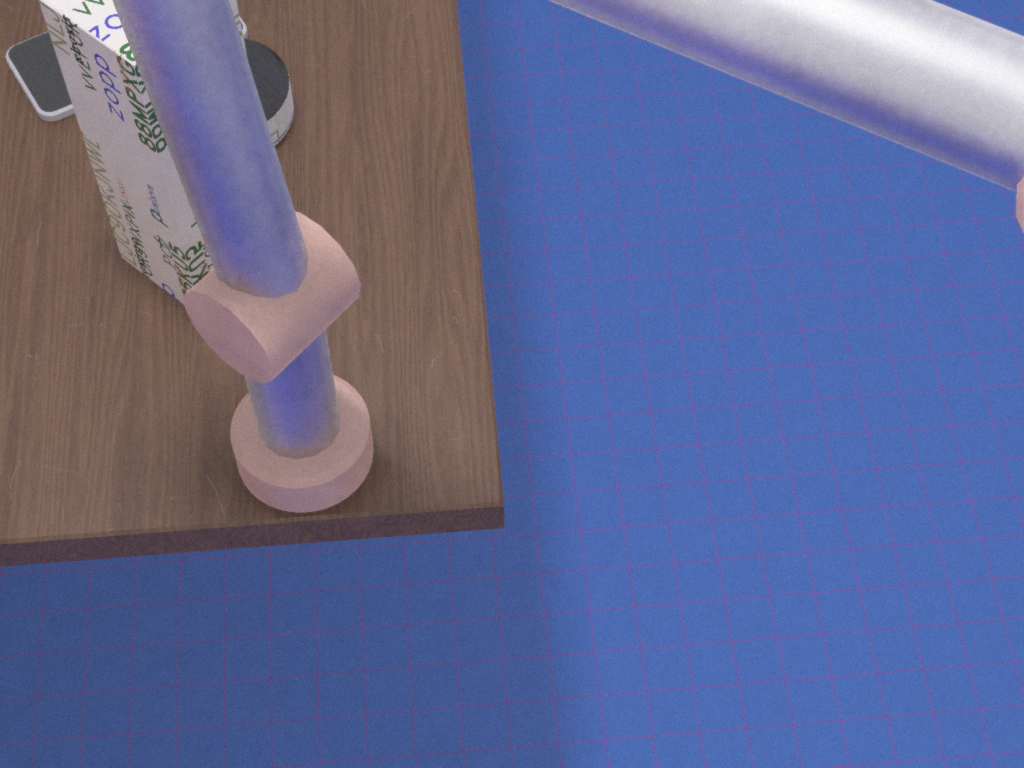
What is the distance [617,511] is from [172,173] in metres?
0.869

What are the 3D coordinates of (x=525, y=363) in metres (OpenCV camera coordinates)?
(0.014, -0.022, 1.784)

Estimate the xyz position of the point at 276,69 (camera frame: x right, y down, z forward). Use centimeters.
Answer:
(-14.9, -19.9, 107.0)

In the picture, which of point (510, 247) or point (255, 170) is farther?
point (510, 247)

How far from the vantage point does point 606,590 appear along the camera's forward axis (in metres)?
1.639

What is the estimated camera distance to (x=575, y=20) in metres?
2.057

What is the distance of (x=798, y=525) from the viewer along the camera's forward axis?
1677 mm

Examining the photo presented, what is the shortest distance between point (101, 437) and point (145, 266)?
0.114m

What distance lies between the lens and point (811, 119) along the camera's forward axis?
196.9 cm

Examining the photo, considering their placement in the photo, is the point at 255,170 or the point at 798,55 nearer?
the point at 798,55

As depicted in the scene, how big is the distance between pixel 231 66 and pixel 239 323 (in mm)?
139

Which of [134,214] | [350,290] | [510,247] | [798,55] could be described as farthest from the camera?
[510,247]

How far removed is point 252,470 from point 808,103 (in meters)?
0.460

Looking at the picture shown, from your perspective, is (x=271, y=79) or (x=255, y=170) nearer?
(x=255, y=170)

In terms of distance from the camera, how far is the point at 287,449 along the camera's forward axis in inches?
35.72

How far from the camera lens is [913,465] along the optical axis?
1.715 metres

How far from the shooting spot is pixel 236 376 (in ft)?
3.233

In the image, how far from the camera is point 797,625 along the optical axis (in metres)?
1.618

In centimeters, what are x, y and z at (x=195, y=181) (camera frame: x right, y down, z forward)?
(-13.8, -8.8, 73.7)

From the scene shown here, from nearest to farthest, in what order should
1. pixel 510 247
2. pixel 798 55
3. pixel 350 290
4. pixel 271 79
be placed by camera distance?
pixel 798 55, pixel 350 290, pixel 271 79, pixel 510 247

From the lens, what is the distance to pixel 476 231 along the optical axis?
1.044m

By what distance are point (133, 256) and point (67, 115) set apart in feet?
0.452

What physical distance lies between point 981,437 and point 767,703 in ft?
1.240
